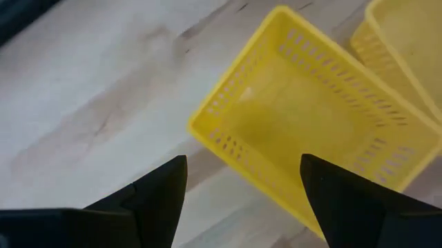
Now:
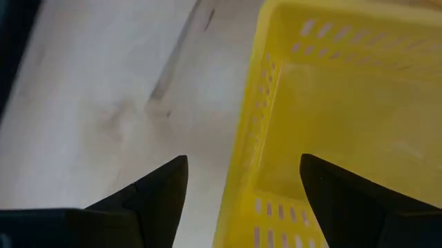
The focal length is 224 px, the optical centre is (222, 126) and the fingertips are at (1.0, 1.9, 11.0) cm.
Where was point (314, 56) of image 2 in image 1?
[288, 58]
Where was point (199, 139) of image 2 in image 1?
[198, 76]
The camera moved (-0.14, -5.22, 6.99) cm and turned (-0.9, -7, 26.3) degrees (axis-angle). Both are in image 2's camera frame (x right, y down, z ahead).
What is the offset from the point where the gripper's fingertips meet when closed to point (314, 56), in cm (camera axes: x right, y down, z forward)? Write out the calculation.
In image 1: (288, 58)
Lens distortion: small
Without the rotation = (288, 58) rotated by (0.9, 7, -26.3) degrees = (278, 22)
Disparity in x = 278 − 314 = -36 px
Pixels from centre = 278 − 222 = 56 px
Depth = (focal length × move right − pixels from centre × move ahead) ÷ disparity = (224 × (-0.14) − 56 × 6.99) ÷ (-36) = (-31.36 − 391.44) ÷ (-36) = -422.8 ÷ (-36) = 11.7 cm
Right of the camera = (x − centre x) × depth ÷ focal length = (314 − 222) × 11.7 ÷ 224 = 4.8 cm
Down from the camera = (y − centre y) × depth ÷ focal length = (56 − 126) × 11.7 ÷ 224 = -3.7 cm
Offset = (right, down, depth) − fingertips = (4.8, -3.7, 11.7) − (1.0, 1.9, 11.0) = (3.8, -5.6, 0.7) cm
If I closed now, would that point be between the fingertips? no
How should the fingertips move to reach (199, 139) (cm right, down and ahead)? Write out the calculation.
In image 1: (198, 76)
Lens distortion: small
Without the rotation = (198, 76) rotated by (0.9, 7, -26.3) degrees = (204, 83)
Disparity in y = 83 − 139 = -56 px
Pixels from centre = 83 − 126 = -43 px
Depth = (focal length × move down − pixels from centre × move ahead) ÷ disparity = (224 × (-5.22) − (-43) × 6.99) ÷ (-56) = (-1169.28 − (-300.57)) ÷ (-56) = -868.71 ÷ (-56) = 15.5 cm
Right of the camera = (x − centre x) × depth ÷ focal length = (199 − 222) × 15.5 ÷ 224 = -1.6 cm
Down from the camera = (y − centre y) × depth ÷ focal length = (139 − 126) × 15.5 ÷ 224 = 0.9 cm
Offset = (right, down, depth) − fingertips = (-1.6, 0.9, 15.5) − (1.0, 1.9, 11.0) = (-2.6, -1.0, 4.5) cm
If I closed now, would that point be between the fingertips? no
